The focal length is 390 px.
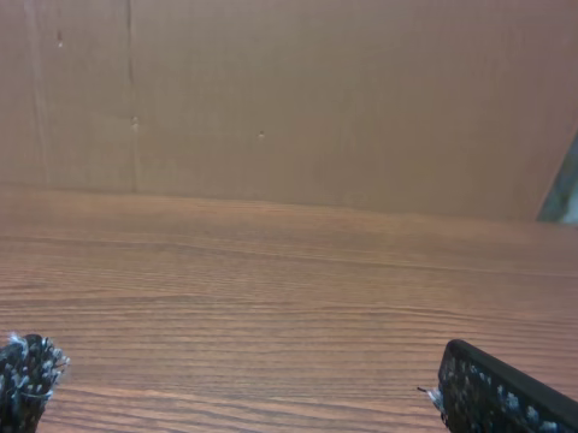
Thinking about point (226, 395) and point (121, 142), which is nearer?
point (226, 395)

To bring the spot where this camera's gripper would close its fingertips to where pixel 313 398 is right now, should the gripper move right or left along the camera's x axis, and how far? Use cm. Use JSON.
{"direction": "right", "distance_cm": 2.8}

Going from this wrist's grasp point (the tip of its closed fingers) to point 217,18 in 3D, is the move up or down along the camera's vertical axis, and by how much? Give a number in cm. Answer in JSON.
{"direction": "up", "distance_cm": 30.1}

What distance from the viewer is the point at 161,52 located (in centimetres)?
52.7

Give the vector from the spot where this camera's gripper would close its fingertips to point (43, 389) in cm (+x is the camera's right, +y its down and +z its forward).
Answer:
(-4.8, 0.6, -0.9)

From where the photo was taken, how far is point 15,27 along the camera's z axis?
0.49 metres

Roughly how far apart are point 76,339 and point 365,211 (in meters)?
0.45

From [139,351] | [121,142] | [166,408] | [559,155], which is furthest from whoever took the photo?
[559,155]

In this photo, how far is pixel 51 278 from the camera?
392 millimetres

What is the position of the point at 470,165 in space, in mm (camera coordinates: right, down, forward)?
(278, -79, 630)

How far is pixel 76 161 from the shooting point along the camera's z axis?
0.58 metres

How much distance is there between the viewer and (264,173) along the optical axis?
0.61 metres

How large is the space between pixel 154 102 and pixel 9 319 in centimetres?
34.7

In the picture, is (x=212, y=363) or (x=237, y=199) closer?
(x=212, y=363)

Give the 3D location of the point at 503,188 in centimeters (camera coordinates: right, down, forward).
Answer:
(33.7, -4.5, 64.9)

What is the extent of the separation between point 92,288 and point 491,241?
0.53 m

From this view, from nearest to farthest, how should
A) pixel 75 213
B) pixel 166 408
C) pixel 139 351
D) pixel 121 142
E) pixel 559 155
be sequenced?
pixel 166 408 → pixel 139 351 → pixel 75 213 → pixel 121 142 → pixel 559 155

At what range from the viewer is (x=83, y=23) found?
502 millimetres

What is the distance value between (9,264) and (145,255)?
14.7 cm

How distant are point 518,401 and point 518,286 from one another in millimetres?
468

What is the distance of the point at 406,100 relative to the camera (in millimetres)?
582

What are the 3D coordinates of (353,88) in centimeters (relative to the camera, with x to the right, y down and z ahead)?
(9.1, -18.3, 56.9)

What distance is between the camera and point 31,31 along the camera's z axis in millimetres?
499

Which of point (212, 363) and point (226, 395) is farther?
point (212, 363)

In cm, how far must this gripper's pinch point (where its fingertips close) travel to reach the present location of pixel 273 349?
26.3

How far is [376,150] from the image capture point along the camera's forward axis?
610 millimetres

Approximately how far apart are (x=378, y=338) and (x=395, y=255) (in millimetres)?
166
